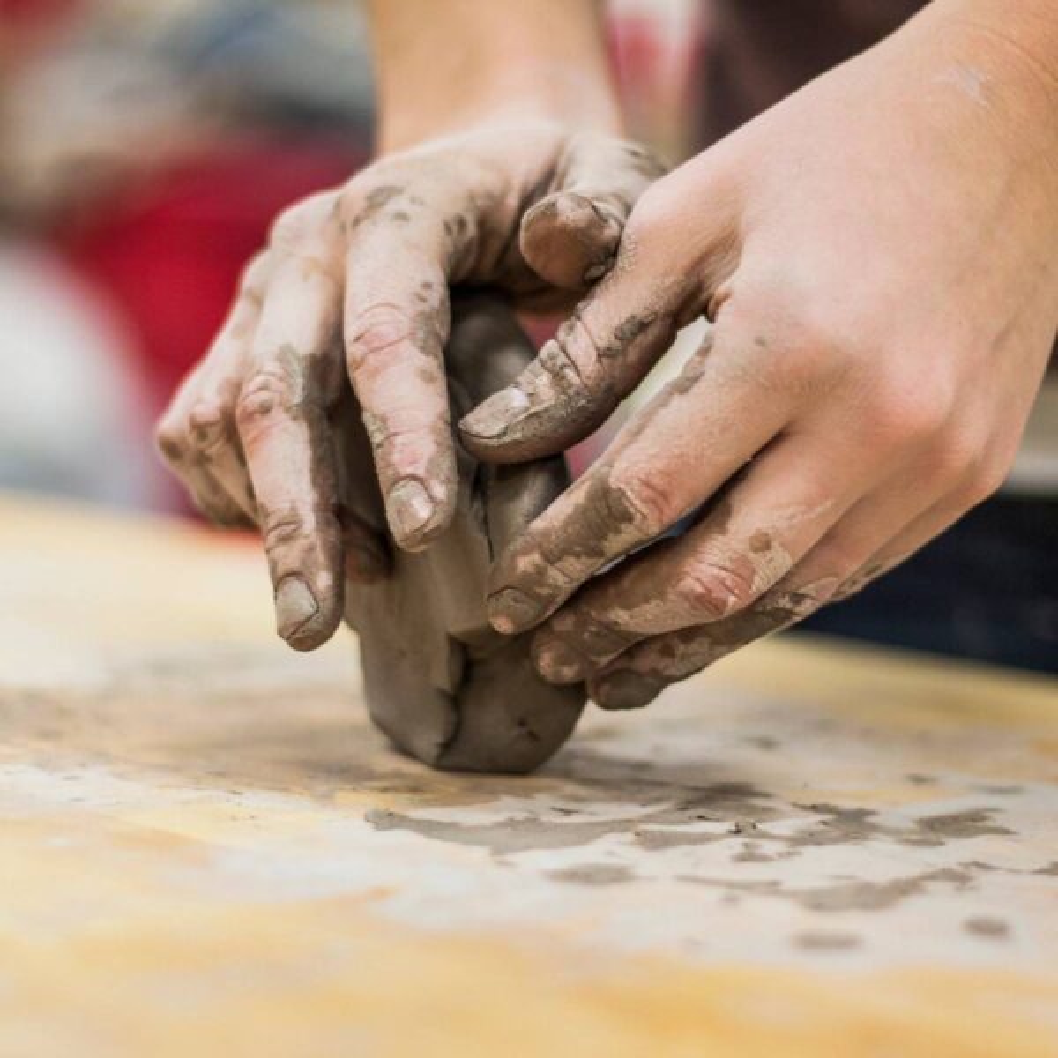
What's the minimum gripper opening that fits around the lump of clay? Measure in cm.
5.1
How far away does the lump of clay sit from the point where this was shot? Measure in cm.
45.3
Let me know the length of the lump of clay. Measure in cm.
9.3
